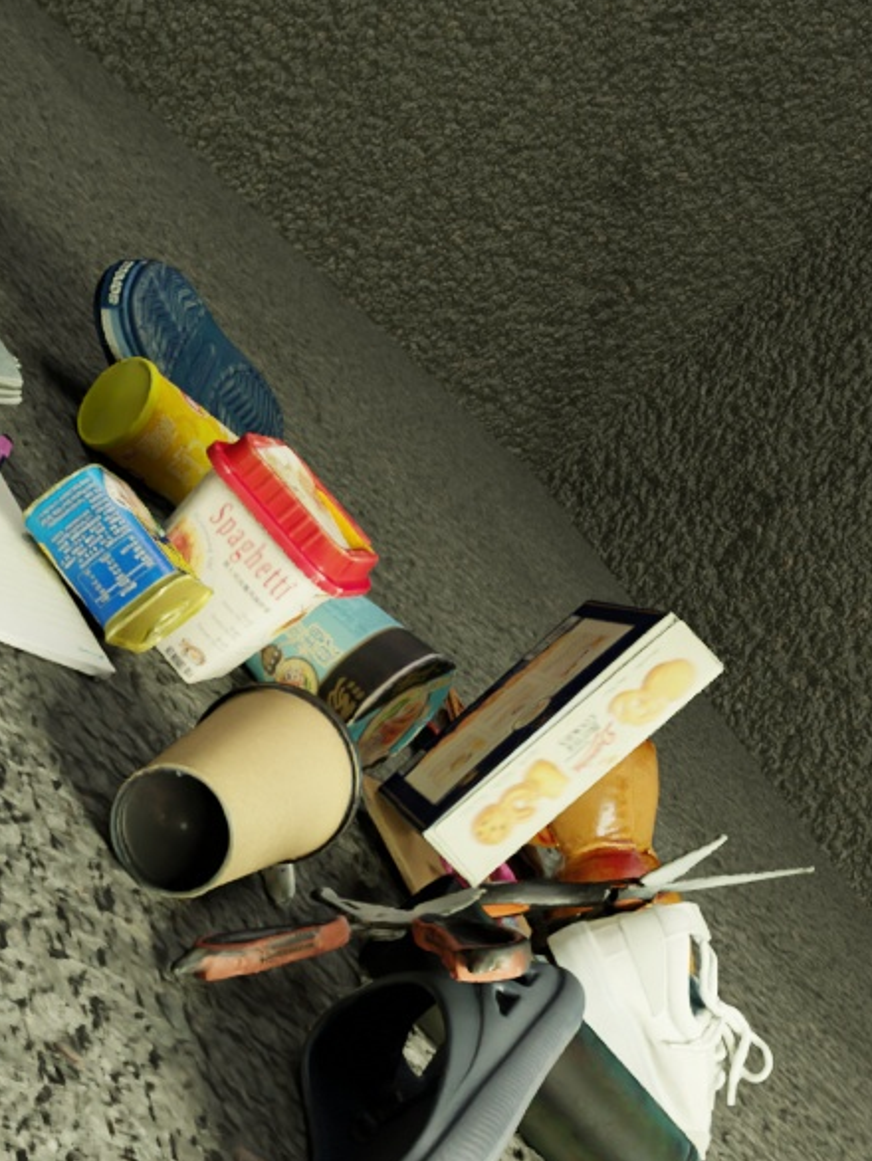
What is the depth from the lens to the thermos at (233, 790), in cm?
86.0
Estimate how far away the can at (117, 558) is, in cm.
99.2
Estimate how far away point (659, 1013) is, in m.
1.02
